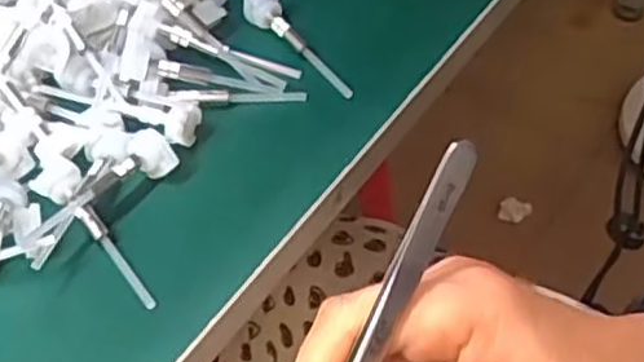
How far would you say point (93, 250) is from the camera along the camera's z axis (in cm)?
30.8

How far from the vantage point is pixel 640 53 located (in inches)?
54.11

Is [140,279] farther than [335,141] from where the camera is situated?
No

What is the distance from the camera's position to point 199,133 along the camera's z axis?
34.6cm

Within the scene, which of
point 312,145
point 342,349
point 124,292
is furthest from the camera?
point 312,145

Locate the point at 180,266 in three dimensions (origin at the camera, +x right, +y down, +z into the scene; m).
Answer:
(-0.052, 0.032, 0.304)

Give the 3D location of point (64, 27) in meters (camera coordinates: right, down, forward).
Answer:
(-0.105, -0.062, 0.345)

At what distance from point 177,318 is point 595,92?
3.972ft

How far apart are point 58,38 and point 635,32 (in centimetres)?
120.4

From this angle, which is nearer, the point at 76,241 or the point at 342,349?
the point at 342,349

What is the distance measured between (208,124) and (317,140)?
4.6 cm

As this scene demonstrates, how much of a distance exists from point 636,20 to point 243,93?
1.168m

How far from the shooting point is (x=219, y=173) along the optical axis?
33.5 centimetres

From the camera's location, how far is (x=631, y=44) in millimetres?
1365

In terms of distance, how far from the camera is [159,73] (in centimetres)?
34.2

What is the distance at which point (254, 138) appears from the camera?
0.348 metres

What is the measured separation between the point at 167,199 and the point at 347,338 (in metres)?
0.113

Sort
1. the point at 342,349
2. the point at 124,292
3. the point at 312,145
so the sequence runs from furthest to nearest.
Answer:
the point at 312,145, the point at 124,292, the point at 342,349

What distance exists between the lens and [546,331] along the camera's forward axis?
0.806 feet

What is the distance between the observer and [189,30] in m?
0.353

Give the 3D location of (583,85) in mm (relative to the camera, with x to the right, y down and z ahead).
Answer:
(429, -155, 1350)

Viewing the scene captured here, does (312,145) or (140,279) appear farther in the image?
(312,145)

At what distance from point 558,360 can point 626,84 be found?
1.238 m
